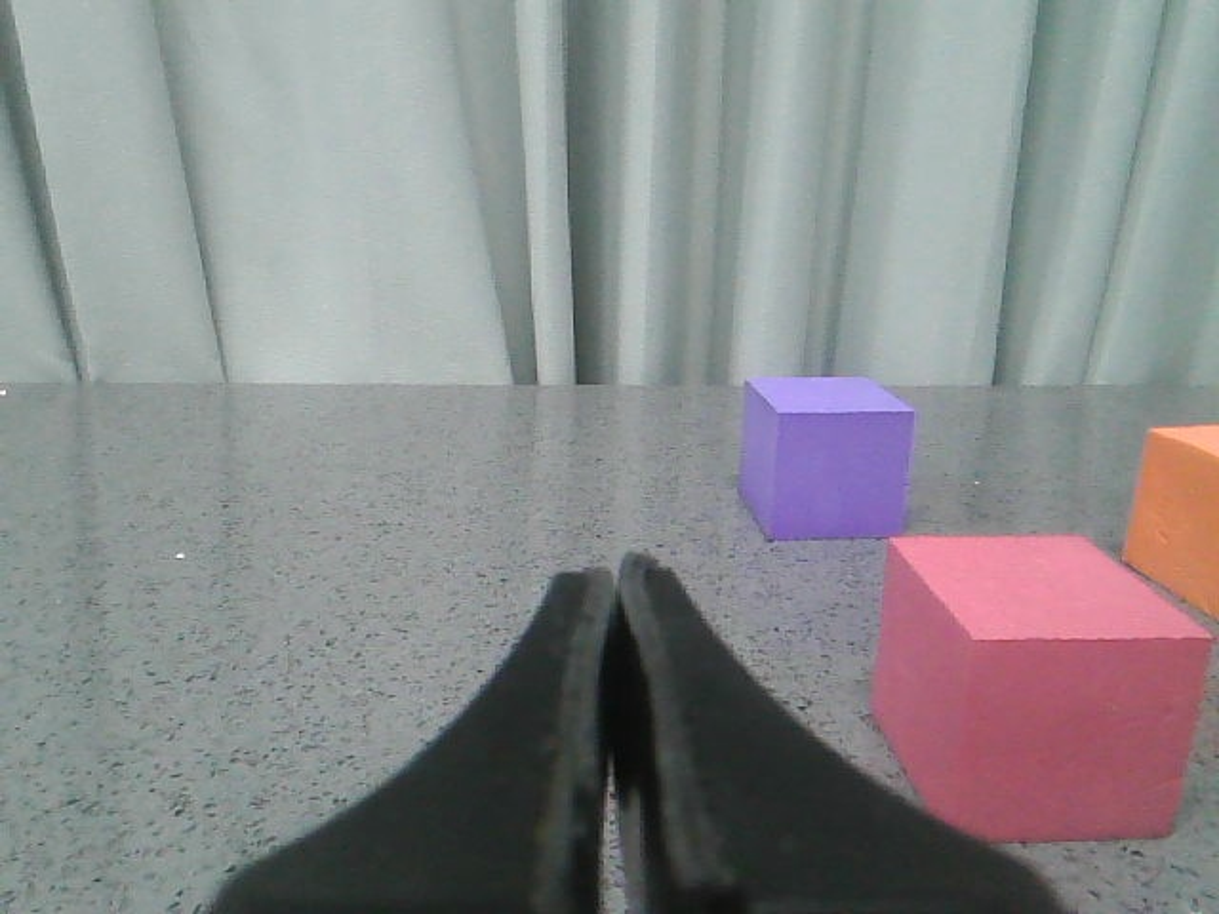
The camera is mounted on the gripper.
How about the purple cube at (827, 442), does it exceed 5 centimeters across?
Yes.
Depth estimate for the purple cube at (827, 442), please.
Its depth is about 40.5 centimeters.
